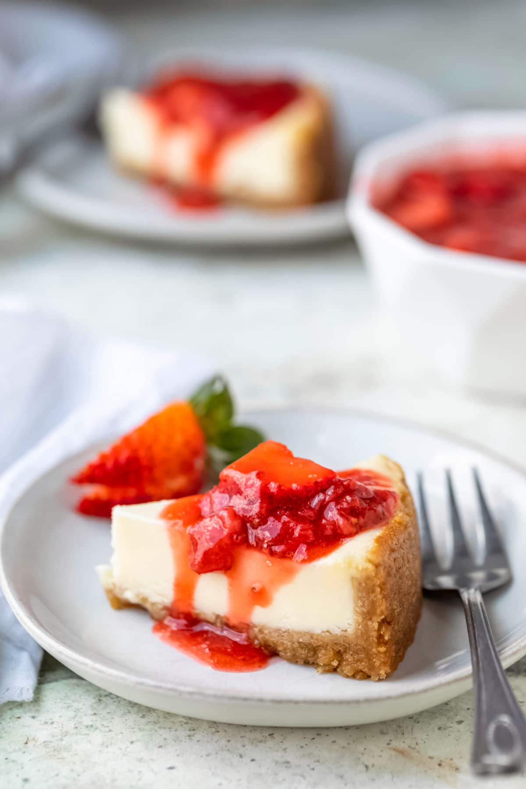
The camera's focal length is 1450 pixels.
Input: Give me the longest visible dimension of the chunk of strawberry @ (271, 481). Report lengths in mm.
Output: 29 mm
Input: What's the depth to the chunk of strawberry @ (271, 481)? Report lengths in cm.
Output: 36.1 cm
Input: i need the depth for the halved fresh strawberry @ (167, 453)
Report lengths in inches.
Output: 16.4 in
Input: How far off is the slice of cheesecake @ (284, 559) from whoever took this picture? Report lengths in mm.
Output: 355 mm
